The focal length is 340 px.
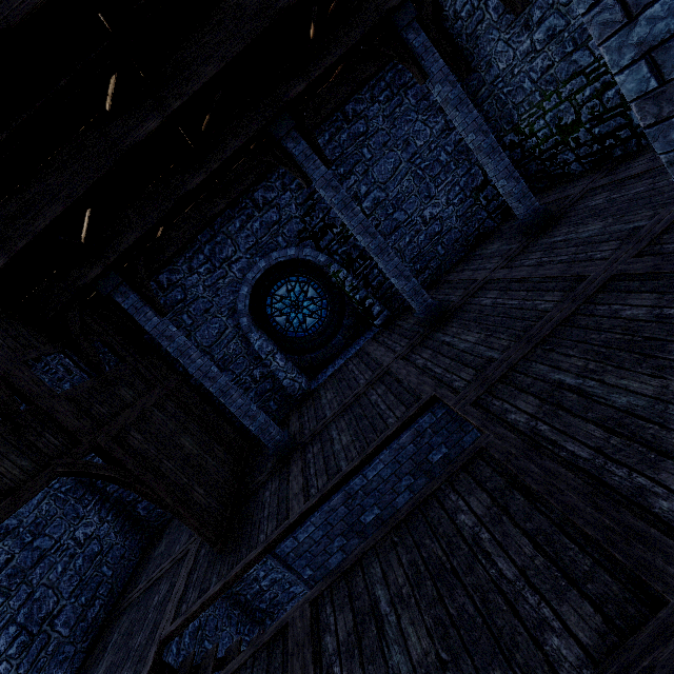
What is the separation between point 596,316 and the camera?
428 centimetres

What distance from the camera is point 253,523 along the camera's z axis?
21.1 feet

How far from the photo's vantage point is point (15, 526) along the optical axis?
7703 millimetres

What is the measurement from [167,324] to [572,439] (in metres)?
7.10

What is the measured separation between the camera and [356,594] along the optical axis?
3.55 m

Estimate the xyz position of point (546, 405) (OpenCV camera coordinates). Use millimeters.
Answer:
(2315, 764, 3732)

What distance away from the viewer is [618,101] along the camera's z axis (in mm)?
7074

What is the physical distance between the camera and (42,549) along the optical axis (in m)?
7.80

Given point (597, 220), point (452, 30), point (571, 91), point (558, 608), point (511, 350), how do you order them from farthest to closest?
point (452, 30)
point (571, 91)
point (597, 220)
point (511, 350)
point (558, 608)

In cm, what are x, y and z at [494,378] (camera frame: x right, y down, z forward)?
(219, 58, 468)

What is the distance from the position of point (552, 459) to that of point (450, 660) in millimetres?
1858

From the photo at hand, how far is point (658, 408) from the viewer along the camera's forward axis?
2.88 m

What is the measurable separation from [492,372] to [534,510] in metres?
2.19

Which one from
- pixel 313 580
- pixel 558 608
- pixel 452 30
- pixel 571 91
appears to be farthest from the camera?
pixel 452 30

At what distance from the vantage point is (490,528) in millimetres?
3094

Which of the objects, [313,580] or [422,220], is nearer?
[313,580]

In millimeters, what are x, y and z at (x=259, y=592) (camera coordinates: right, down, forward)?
(-2602, 8585, 11328)

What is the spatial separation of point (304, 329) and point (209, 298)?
3.19m

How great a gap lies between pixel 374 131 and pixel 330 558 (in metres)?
10.5

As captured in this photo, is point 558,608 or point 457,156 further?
point 457,156

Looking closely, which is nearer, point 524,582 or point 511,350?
point 524,582

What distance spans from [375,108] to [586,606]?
11043 mm

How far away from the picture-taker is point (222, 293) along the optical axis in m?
9.73
